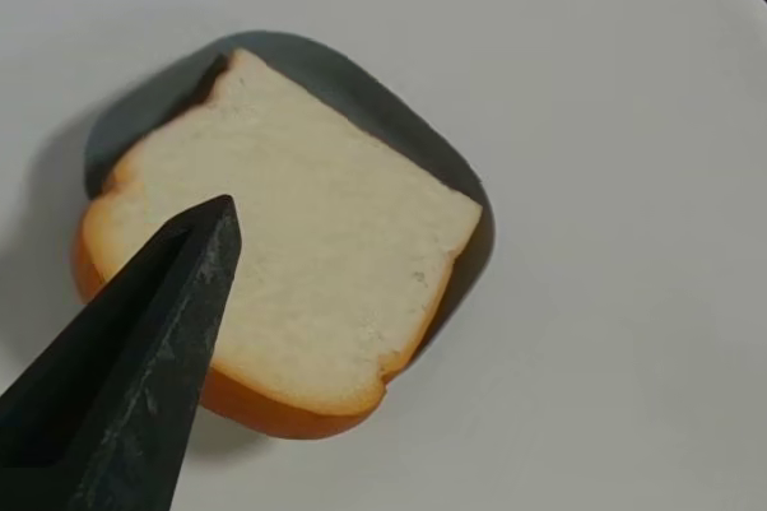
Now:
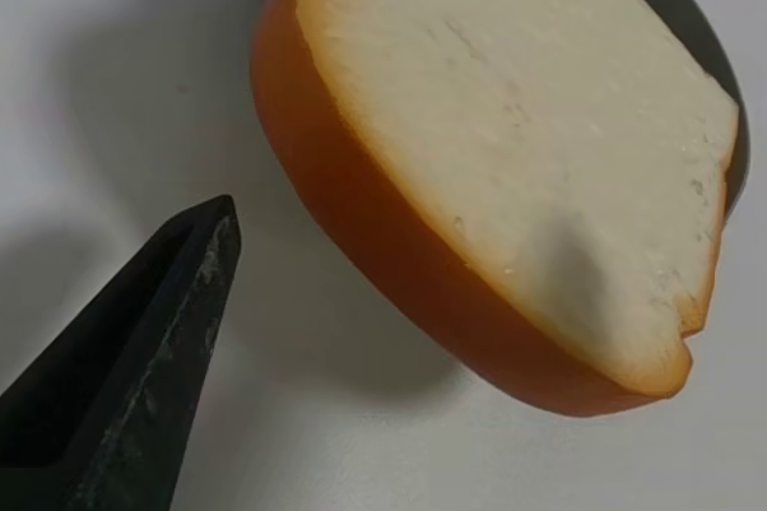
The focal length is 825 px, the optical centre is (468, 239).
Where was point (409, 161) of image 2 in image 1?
hidden
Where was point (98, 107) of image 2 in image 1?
[3, 304]
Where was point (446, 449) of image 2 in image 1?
[265, 483]
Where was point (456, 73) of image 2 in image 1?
hidden
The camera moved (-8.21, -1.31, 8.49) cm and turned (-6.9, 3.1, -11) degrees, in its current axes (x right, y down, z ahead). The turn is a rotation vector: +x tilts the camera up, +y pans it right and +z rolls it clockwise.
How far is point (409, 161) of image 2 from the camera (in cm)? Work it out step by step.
Match in image 1: hidden, so can't triangulate
Depth ≈ 12.2 cm
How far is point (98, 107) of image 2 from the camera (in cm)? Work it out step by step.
Match in image 1: (3, 304)
Lens distortion: small
With the camera's turn undone = (3, 304) rotated by (6.9, -3.1, 11) degrees = (-54, 108)
Parallax in x = -54 - 98 = -152 px
Pixels from centre = -54 - 468 = -522 px
Depth = (focal length × move right - pixels from centre × move ahead) / parallax = (825 × (-8.21) - (-522) × 8.49) / (-152) = (-6773.25 - (-4431.78)) / (-152) = -2341.47 / (-152) = 15.4 cm
